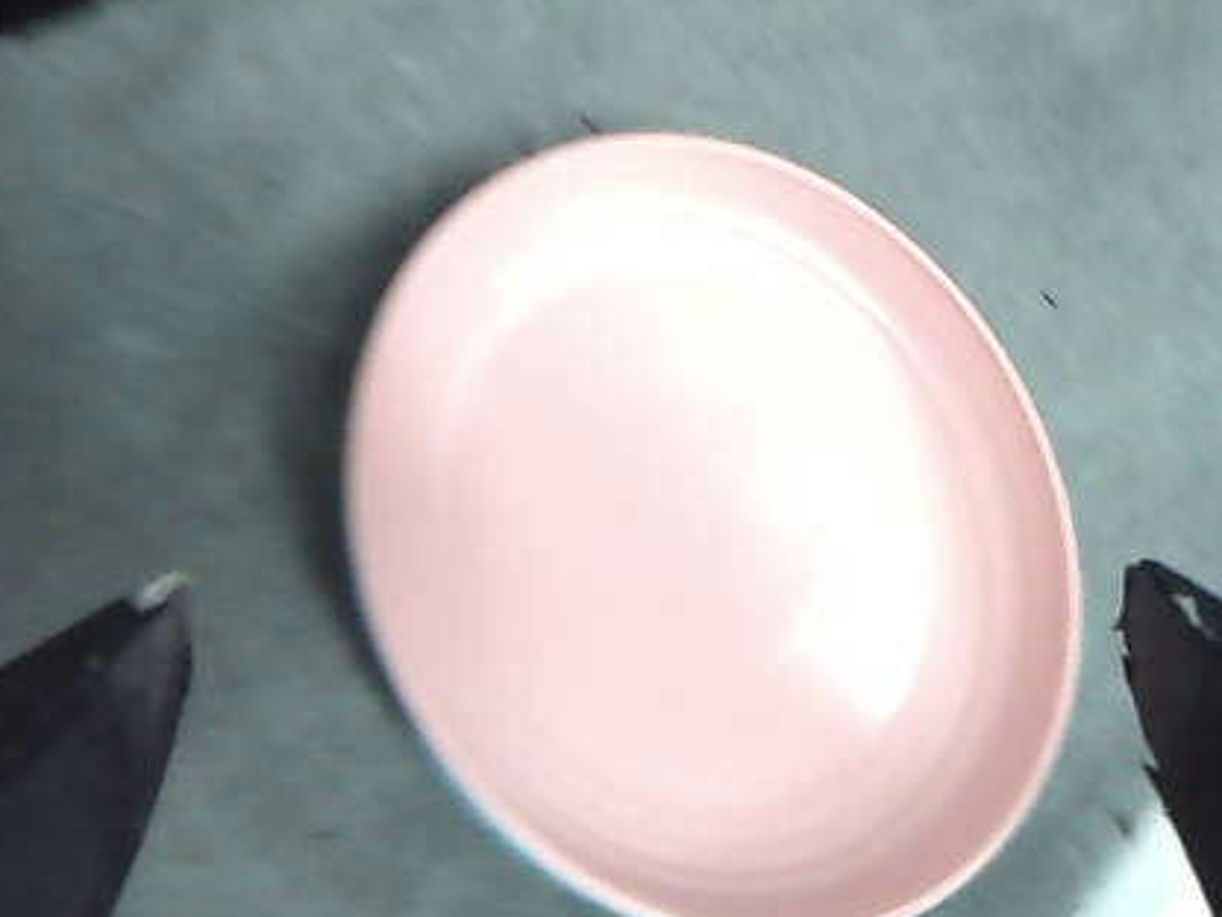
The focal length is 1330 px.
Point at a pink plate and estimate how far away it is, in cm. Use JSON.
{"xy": [712, 524], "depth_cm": 35.9}
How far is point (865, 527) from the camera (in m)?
0.379
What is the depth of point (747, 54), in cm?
43.5
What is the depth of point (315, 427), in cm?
33.1
